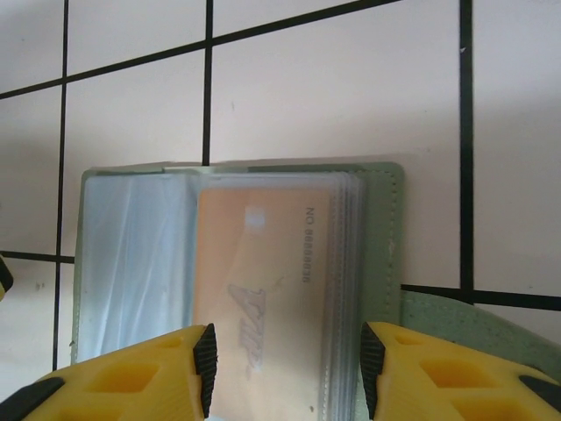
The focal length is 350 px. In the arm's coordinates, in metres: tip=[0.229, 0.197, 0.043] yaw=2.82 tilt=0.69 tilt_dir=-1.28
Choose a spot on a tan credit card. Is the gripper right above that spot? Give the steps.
Tan credit card: pixel (261, 237)
Where the gripper would land: (319, 322)
Gap right in the image ~ -0.020 m
Gap up in the image ~ 0.029 m
Image right, in the arm's axes = (cos(yaw), sin(yaw)) = (cos(2.82), sin(2.82)) = (-0.949, 0.316)
Image up, in the arm's axes = (-sin(yaw), cos(yaw)) = (-0.316, -0.949)
Move = gap right * image right + gap up * image up = -0.020 * (-0.949, 0.316) + 0.029 * (-0.316, -0.949) = (0.010, -0.034) m
Goal = tip + move = (0.229, 0.197) + (0.010, -0.034) = (0.239, 0.163) m
Length of the move = sqrt(0.010**2 + (-0.034)**2) = 0.035 m
Lined up (within 0.02 m)? 0.035 >= 0.02, so no
